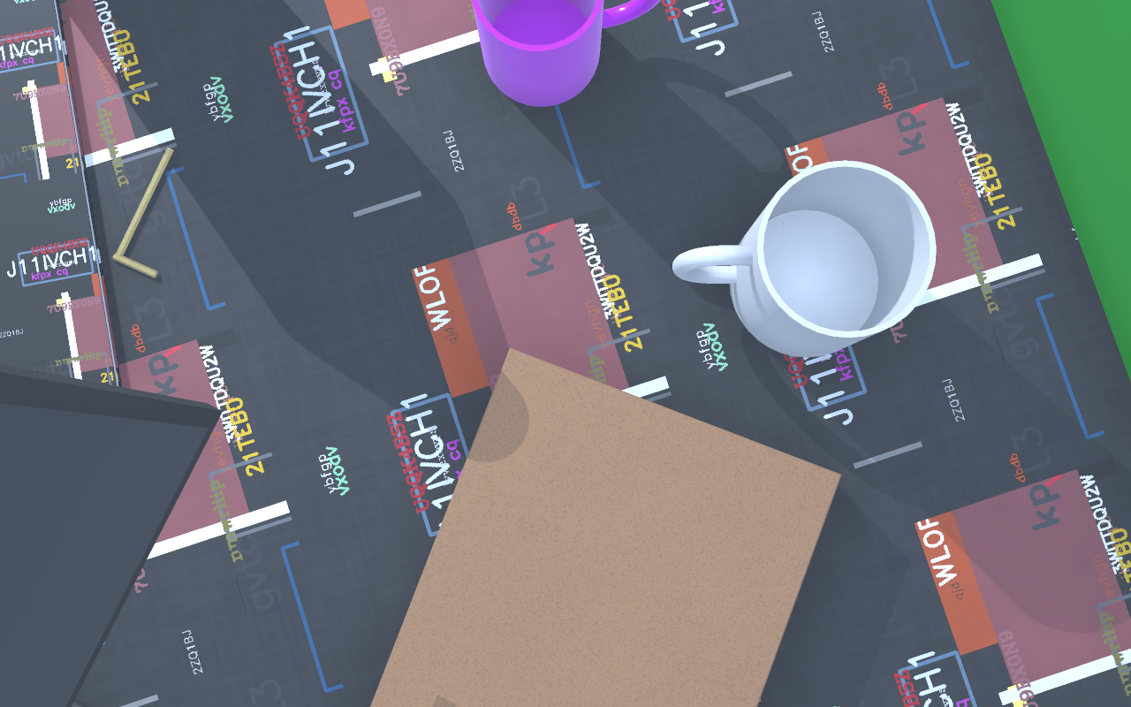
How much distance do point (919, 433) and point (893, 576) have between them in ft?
0.265

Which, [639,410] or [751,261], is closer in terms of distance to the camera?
[751,261]

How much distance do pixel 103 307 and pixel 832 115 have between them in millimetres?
425

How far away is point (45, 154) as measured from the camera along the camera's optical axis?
0.752 m

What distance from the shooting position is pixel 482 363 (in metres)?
0.751

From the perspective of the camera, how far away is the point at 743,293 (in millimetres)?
709

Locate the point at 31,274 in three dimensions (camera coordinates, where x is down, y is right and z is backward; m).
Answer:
(-0.044, -0.298, -0.746)

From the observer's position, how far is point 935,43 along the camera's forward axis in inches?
30.19

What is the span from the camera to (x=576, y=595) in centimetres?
70.3

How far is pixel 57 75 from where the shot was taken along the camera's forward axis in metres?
0.756

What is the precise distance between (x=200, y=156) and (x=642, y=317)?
26.8cm

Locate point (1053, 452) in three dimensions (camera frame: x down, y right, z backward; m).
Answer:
(0.055, 0.273, -0.746)

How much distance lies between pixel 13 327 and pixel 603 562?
1.156ft

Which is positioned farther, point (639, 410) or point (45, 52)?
point (45, 52)

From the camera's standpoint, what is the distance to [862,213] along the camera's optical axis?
2.362 feet

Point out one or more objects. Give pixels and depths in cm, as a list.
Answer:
- mug (825,260): 75.2 cm

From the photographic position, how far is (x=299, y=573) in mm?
741

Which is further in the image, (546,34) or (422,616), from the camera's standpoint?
(546,34)
